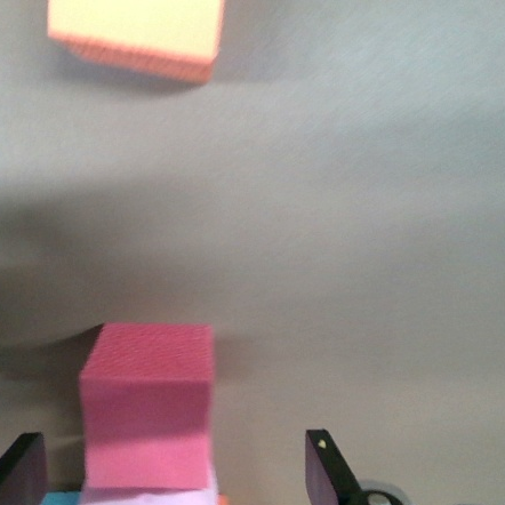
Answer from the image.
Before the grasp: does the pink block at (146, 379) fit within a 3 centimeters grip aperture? no
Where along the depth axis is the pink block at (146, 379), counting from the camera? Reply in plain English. From the lens, the pink block at (146, 379) is about 18.8 centimeters away.
